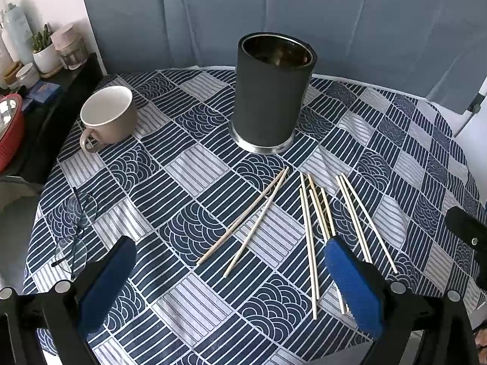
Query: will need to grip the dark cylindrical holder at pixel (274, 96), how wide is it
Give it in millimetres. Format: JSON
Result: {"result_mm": 100}
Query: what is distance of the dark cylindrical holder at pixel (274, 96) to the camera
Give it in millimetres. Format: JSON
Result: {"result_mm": 297}
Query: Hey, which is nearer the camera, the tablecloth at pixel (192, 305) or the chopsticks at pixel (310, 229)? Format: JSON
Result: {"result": "tablecloth"}
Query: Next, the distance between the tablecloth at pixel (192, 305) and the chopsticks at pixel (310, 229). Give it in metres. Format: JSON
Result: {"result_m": 0.192}
